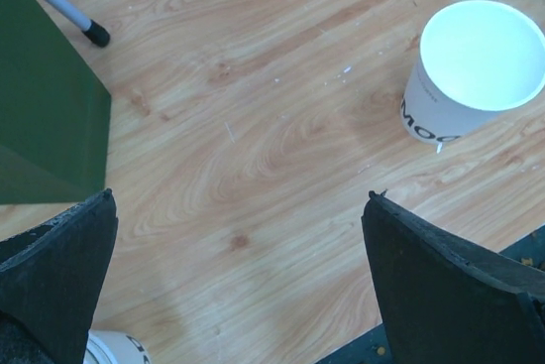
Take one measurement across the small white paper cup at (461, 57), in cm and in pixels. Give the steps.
Actual size ≈ 8.6 cm
Opposite edges: (438, 12), (493, 117)
Size in the image = sqrt((493 - 438)^2 + (117 - 12)^2) = 119 px
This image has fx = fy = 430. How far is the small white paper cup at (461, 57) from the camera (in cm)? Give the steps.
Depth = focal length * actual size / size in the image = 430 * 8.6 / 119 = 31.1 cm
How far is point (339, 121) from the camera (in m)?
0.41
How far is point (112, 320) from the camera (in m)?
0.37
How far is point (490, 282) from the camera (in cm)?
7.7
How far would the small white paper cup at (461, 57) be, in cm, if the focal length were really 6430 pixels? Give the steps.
Depth = focal length * actual size / size in the image = 6430 * 8.6 / 119 = 464.7 cm
